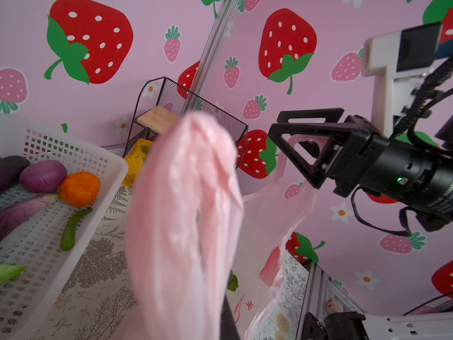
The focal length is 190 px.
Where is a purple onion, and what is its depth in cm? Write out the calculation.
Location: (42, 176)
Edges: (43, 160), (43, 192)
Size in the image = 192 − 160 = 32 px
True size ≈ 6.0 cm
Distance = focal length × true size / size in the image = 190 × 6.0 / 32 = 35.6 cm
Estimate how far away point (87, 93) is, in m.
0.498
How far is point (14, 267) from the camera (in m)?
0.289
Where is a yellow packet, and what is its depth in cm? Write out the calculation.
Location: (135, 157)
Edges: (123, 184), (143, 139)
Size in the image = √((143 − 123)² + (184 − 139)²) = 49 px
True size ≈ 13.7 cm
Distance = focal length × true size / size in the image = 190 × 13.7 / 49 = 53.1 cm
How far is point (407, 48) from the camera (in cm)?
16.0
